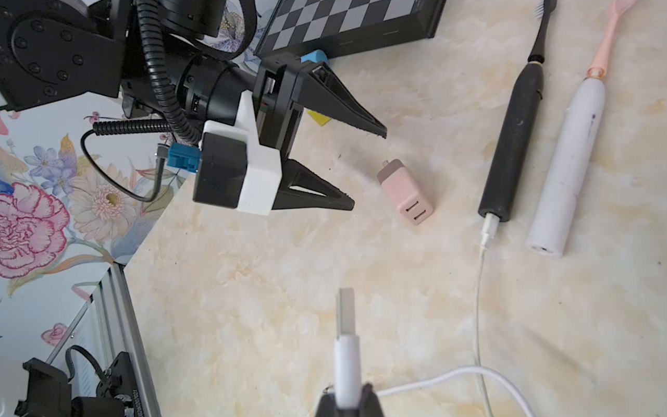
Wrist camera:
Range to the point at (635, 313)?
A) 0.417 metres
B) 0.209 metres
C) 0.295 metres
B) 0.209 metres
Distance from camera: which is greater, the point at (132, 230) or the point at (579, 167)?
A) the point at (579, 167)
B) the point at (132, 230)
B) the point at (132, 230)
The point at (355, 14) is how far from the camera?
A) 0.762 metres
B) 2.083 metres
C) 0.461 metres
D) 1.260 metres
C) 0.461 metres
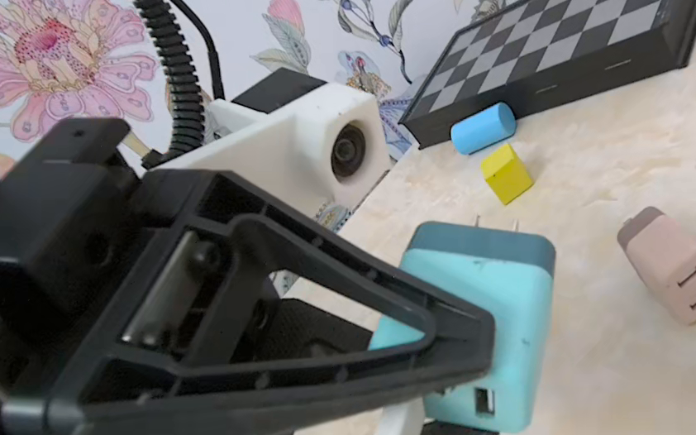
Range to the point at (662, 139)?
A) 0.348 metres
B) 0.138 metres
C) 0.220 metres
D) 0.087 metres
A) 0.348 metres
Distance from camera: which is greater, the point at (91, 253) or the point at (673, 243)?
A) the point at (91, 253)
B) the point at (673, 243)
B) the point at (673, 243)
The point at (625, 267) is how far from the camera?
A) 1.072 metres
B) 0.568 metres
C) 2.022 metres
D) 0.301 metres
D) 0.301 metres
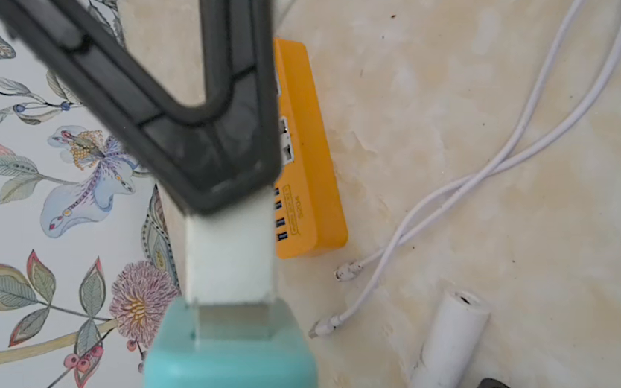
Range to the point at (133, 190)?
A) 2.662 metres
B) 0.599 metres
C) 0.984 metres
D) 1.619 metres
B) 0.599 metres
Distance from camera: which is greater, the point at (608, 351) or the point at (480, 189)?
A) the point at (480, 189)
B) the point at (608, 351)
A) the point at (480, 189)
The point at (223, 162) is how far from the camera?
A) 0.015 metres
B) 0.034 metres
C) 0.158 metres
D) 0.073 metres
D) 0.073 metres
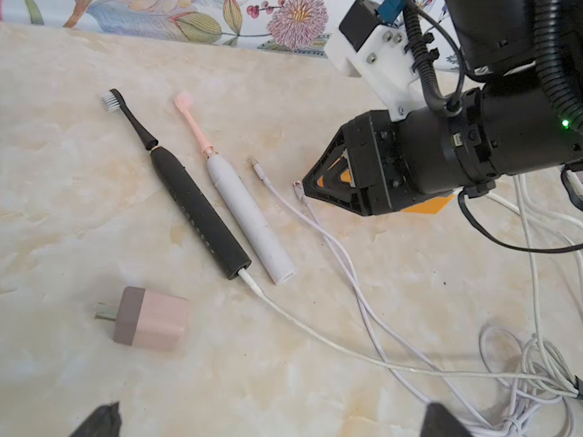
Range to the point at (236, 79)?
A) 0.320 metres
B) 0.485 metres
B) 0.485 metres
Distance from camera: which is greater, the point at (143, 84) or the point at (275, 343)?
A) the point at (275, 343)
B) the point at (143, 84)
B) the point at (143, 84)
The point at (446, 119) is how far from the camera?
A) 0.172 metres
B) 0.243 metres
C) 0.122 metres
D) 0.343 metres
B) 0.243 metres
